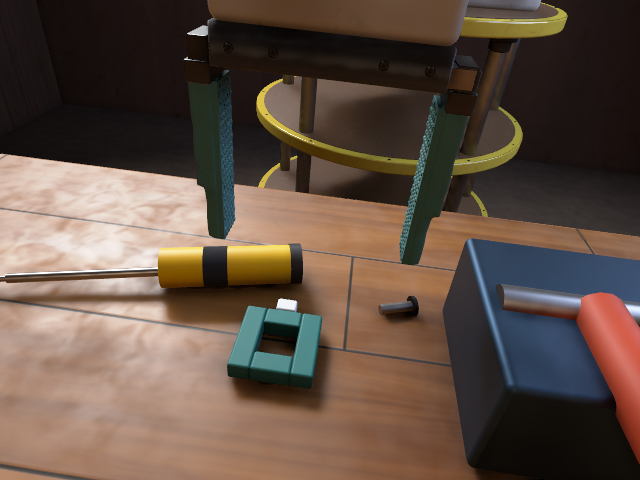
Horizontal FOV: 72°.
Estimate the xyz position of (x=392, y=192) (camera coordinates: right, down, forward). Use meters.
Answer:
(0.188, -0.123, 1.135)

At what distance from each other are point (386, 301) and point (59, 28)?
277.8 cm

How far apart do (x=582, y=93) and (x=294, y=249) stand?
8.125ft

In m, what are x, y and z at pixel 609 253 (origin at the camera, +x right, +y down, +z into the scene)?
(0.315, 0.015, 0.477)

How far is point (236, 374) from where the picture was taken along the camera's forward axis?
304 millimetres

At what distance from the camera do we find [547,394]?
0.22 meters

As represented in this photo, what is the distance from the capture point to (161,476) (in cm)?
25.0

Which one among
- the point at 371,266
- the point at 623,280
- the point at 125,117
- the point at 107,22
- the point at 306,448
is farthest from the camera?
the point at 125,117

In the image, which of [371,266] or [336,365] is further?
[371,266]

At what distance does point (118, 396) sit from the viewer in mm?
288

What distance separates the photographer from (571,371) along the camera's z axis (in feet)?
0.77

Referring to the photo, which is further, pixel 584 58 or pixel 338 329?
pixel 584 58

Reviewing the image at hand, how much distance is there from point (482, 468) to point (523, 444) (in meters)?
0.03

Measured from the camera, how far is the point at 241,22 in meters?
0.20

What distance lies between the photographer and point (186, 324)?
1.129 feet

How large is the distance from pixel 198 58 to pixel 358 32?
8.0 centimetres

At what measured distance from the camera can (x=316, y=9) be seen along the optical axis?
0.19 metres

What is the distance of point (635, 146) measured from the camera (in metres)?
2.40

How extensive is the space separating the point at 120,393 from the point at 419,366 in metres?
0.21

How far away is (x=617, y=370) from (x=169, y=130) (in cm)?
252.6

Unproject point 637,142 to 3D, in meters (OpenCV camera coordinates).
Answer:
(1.729, -0.531, 2.388)

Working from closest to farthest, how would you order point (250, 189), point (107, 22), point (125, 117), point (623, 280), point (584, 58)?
point (623, 280)
point (250, 189)
point (584, 58)
point (107, 22)
point (125, 117)

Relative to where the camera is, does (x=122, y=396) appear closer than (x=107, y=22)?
Yes
